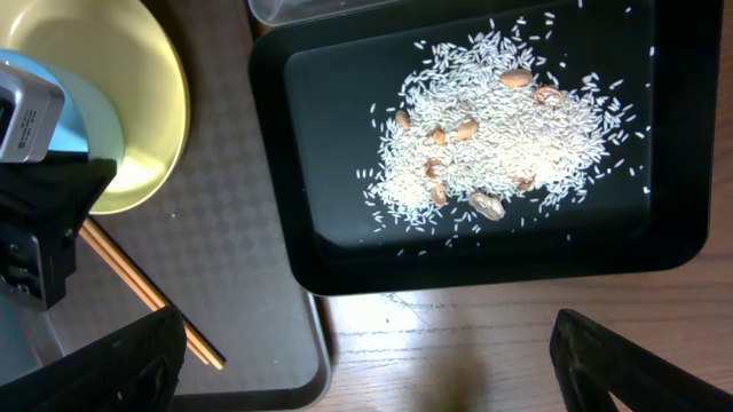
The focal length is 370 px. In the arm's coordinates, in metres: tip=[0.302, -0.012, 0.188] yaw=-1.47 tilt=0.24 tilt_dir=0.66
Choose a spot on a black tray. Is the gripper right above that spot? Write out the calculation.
Black tray: pixel (332, 63)
Going straight down, the gripper lands at: (397, 193)
Gap right in the image ≈ -0.050 m
Gap up in the image ≈ 0.094 m
Image right, in the arm's axes = (cos(yaw), sin(yaw)) = (cos(-1.47), sin(-1.47)) = (0.101, -0.995)
Image up, in the arm's axes = (-sin(yaw), cos(yaw)) = (0.995, 0.101)
Move = gap right · image right + gap up · image up = -0.050 · (0.101, -0.995) + 0.094 · (0.995, 0.101) = (0.088, 0.059) m
New position = tip + move = (0.302, -0.012) + (0.088, 0.059) = (0.390, 0.047) m
Distance to move = √(0.088² + 0.059²) = 0.106 m
Lined up (within 0.02 m)? 0.106 ≥ 0.02, so no
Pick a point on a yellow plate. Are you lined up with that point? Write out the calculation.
Yellow plate: pixel (97, 36)
Going straight down, the gripper lands at: (397, 193)
Gap right in the image ≈ -0.237 m
Gap up in the image ≈ 0.117 m
Image right, in the arm's axes = (cos(yaw), sin(yaw)) = (cos(-1.47), sin(-1.47)) = (0.101, -0.995)
Image up, in the arm's axes = (-sin(yaw), cos(yaw)) = (0.995, 0.101)
Move = gap right · image right + gap up · image up = -0.237 · (0.101, -0.995) + 0.117 · (0.995, 0.101) = (0.092, 0.248) m
New position = tip + move = (0.302, -0.012) + (0.092, 0.248) = (0.394, 0.236) m
Distance to move = √(0.092² + 0.248²) = 0.265 m
Lined up (within 0.02 m)? 0.265 ≥ 0.02, so no
